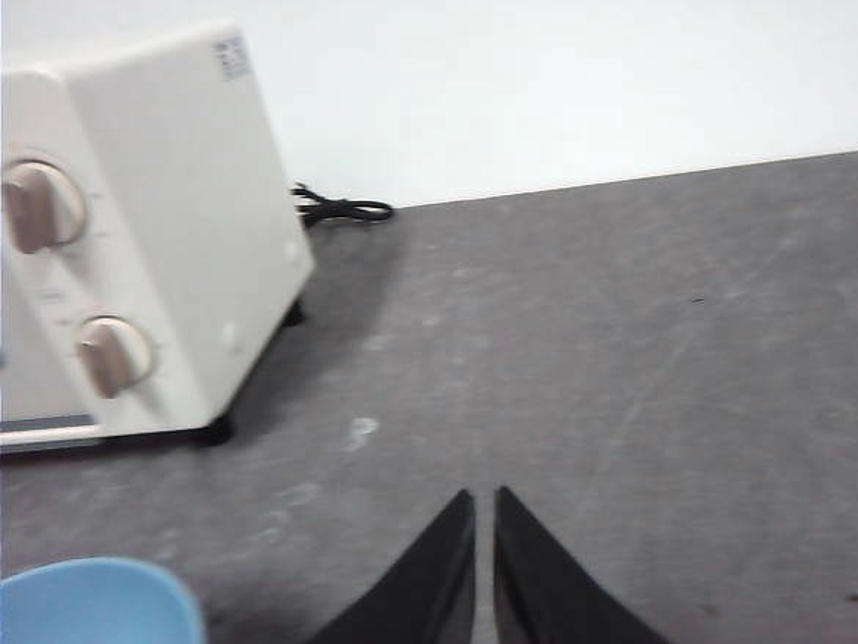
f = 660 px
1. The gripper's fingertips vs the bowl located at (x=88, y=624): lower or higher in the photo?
Higher
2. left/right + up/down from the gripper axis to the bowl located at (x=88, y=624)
Left: 14.0cm / down: 10.4cm
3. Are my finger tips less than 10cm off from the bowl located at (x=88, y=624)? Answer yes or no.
No
